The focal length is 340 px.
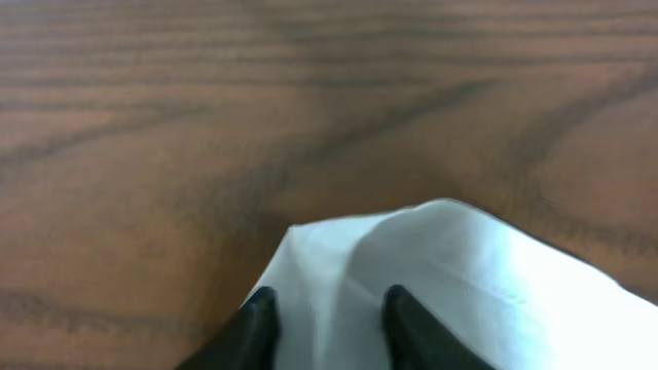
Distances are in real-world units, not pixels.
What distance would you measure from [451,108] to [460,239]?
4.9cm

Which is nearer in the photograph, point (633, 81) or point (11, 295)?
point (11, 295)

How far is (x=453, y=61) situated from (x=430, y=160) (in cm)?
4.4

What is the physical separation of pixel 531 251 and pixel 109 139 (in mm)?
149

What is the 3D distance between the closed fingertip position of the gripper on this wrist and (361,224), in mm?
26

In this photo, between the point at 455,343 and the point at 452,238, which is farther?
the point at 452,238

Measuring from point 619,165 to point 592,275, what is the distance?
4.2 cm

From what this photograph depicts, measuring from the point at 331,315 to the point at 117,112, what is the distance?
107 millimetres

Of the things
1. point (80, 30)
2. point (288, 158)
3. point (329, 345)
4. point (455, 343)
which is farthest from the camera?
point (80, 30)

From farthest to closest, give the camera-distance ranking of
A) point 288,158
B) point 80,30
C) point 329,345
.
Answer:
1. point 80,30
2. point 288,158
3. point 329,345

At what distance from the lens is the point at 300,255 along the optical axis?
4.07 inches

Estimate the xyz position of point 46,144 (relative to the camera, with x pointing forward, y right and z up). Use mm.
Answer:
(121, -104, 15)

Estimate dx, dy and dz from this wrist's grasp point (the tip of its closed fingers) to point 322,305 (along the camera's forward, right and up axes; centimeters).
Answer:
(0.4, -0.2, -0.2)

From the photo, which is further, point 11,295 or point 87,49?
point 87,49

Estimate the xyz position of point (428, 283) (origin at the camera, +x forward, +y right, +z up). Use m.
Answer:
(0.101, 0.029, -0.030)

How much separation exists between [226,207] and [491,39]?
0.394 feet

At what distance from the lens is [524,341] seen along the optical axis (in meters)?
0.09

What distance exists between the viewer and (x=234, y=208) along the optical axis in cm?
11.1

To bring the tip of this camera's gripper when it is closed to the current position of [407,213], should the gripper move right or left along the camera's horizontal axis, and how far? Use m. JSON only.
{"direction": "right", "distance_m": 0.025}

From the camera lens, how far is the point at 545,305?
0.319 feet

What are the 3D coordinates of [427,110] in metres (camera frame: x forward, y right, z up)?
(0.122, 0.035, 0.027)

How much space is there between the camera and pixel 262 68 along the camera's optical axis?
0.13 metres

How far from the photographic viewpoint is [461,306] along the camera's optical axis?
9.9cm

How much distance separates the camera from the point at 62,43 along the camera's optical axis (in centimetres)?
13.6

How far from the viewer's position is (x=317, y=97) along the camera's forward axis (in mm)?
125

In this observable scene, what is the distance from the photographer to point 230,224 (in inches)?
4.31

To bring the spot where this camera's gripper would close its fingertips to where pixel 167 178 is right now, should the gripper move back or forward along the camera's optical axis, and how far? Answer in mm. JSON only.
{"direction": "forward", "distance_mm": 20}
